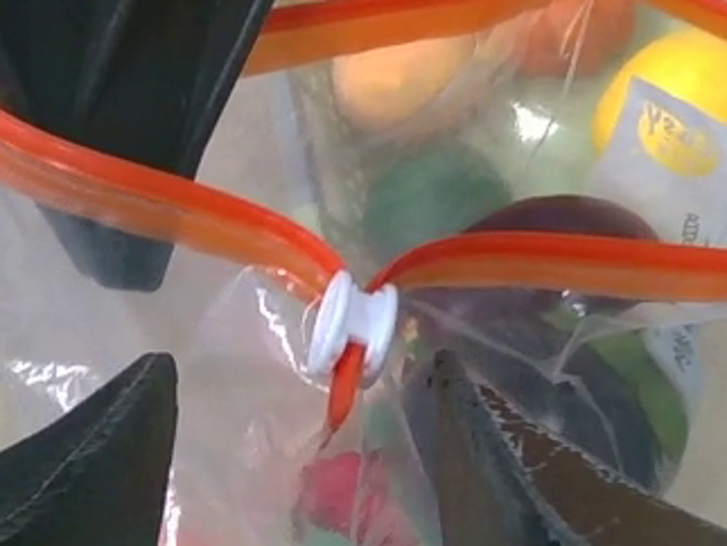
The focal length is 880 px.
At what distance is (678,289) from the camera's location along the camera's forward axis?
16.2 centimetres

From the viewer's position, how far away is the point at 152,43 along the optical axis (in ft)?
0.478

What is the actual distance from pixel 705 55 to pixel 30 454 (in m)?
0.294

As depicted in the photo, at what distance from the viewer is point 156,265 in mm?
148

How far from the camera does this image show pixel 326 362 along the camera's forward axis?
0.425ft

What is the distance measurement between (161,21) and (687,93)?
23.0 centimetres

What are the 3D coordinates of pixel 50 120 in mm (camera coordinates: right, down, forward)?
(-50, -24, 139)

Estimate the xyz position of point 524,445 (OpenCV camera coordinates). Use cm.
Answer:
(1.9, 2.0, 10.3)

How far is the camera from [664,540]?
74 millimetres

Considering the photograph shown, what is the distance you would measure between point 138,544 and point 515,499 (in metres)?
0.058

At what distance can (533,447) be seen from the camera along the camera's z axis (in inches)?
4.01

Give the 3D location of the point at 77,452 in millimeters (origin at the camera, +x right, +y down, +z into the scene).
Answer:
(-32, 20, 99)

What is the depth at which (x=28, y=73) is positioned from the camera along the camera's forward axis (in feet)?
0.439

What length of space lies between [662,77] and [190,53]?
227mm

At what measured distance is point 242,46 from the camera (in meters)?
0.151

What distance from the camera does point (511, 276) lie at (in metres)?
0.154
